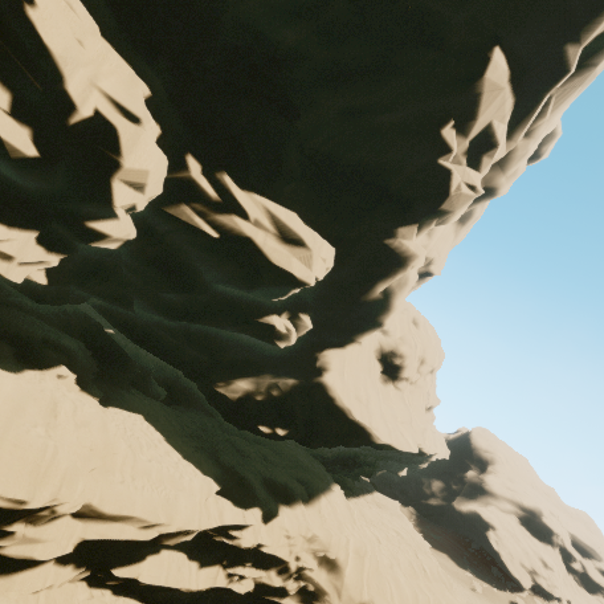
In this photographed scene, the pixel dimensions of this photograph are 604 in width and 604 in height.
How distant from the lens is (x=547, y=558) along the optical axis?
56694 mm

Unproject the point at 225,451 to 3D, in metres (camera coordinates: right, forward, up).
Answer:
(-4.00, 21.70, -7.93)

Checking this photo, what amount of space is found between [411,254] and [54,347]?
16.1 meters

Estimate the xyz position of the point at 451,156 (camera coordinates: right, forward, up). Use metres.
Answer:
(6.55, 19.20, 6.22)

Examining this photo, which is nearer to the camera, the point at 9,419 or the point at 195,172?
the point at 9,419

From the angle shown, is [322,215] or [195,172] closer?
[195,172]

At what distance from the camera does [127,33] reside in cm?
1310

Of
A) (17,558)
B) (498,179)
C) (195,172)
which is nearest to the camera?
(17,558)

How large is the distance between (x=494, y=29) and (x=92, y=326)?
22.2 metres

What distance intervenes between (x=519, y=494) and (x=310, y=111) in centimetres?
7424

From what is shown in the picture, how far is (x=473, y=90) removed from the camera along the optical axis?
1786 centimetres

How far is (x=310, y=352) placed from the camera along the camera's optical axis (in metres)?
23.7

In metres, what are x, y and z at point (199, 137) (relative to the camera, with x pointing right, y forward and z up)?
(-3.45, 15.06, 5.47)

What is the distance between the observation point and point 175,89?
1523 cm

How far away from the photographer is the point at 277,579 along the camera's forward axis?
1853 centimetres

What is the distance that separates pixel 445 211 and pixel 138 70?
1415cm

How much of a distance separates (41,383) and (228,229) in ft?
26.1

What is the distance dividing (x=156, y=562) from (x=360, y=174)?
17.5 metres

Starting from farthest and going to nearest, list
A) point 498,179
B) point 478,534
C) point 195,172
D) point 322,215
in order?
point 478,534 → point 498,179 → point 322,215 → point 195,172

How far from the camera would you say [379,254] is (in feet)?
68.0

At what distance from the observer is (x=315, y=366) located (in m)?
22.6

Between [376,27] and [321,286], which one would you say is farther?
[321,286]

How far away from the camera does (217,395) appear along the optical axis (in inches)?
840
